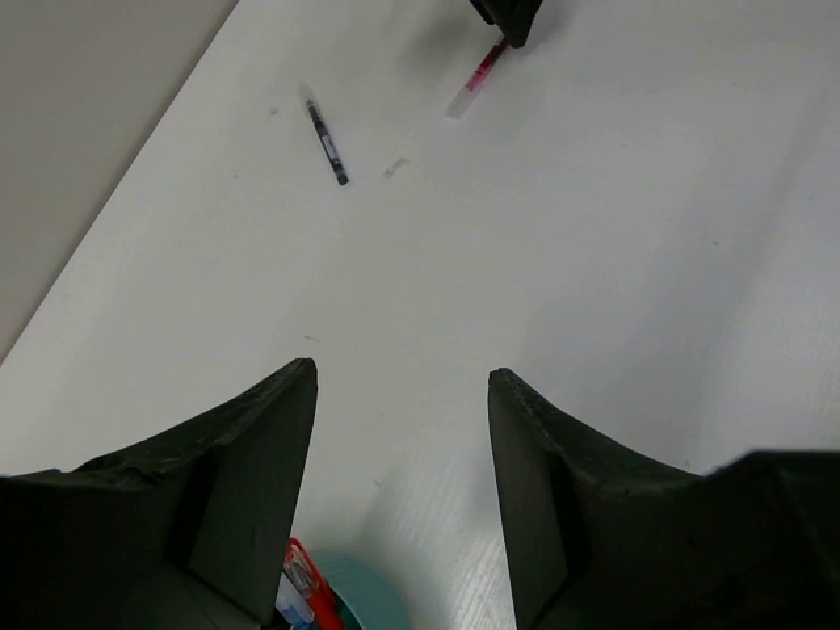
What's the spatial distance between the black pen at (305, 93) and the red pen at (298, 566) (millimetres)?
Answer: 462 mm
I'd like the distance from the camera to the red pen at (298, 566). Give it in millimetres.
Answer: 265 mm
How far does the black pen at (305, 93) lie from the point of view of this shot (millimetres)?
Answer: 541 mm
